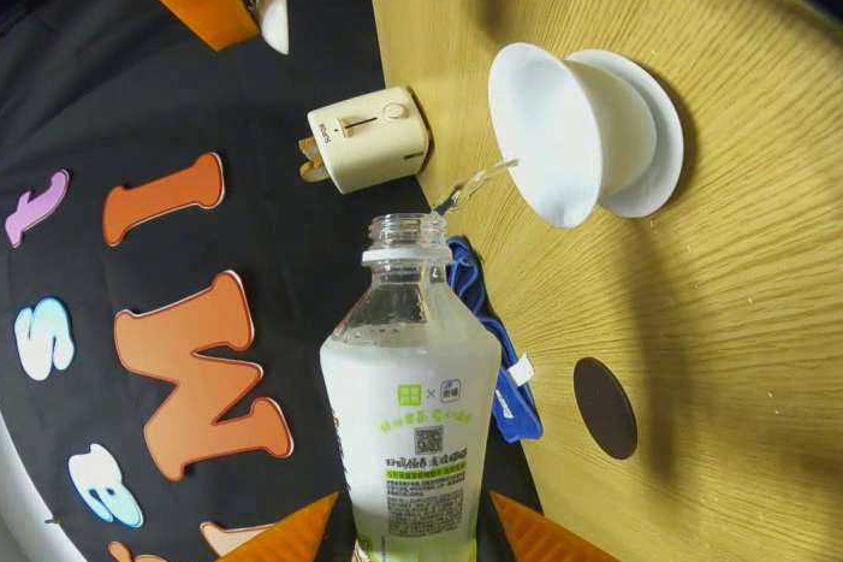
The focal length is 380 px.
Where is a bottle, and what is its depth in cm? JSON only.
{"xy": [407, 352], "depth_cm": 9.6}
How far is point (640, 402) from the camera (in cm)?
20.8
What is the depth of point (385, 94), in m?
0.441
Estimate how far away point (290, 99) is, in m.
0.592
